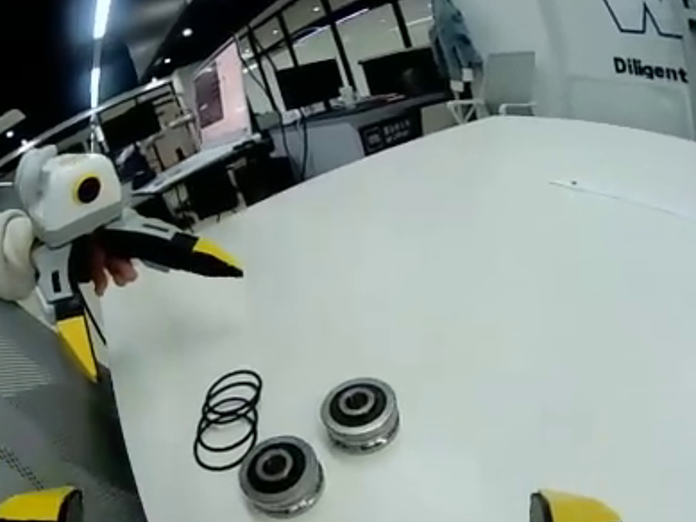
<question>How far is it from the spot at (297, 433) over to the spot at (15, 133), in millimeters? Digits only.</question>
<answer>5767</answer>
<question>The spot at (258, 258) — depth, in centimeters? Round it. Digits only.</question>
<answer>46</answer>
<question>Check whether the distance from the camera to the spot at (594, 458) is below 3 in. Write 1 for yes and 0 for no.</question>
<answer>0</answer>
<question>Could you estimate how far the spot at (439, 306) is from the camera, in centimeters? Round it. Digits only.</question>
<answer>29</answer>
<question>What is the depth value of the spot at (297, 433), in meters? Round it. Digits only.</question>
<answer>0.20</answer>
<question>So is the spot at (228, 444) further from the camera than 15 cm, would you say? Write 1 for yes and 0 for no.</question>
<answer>1</answer>
